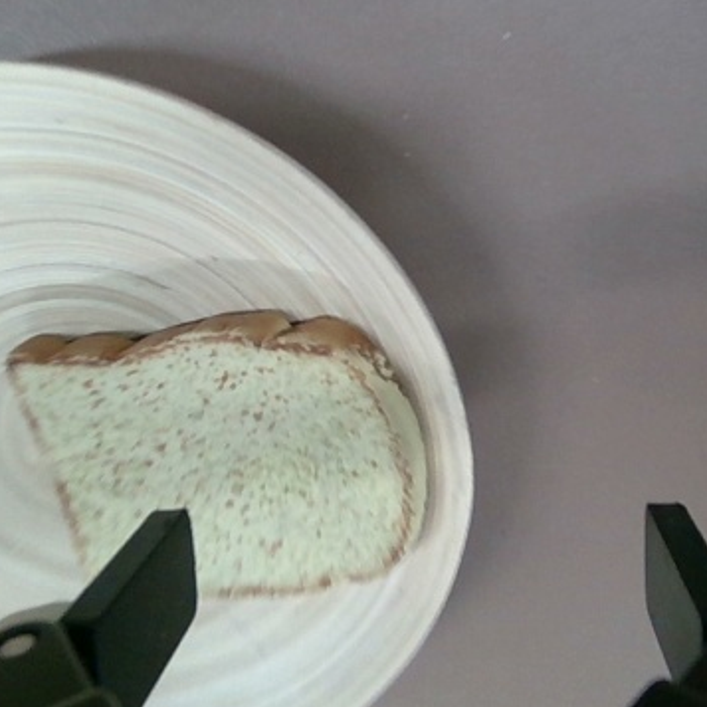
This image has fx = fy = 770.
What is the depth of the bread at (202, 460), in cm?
27.3
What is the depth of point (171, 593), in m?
0.14
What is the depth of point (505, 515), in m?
0.33
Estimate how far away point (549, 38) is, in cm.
27.4
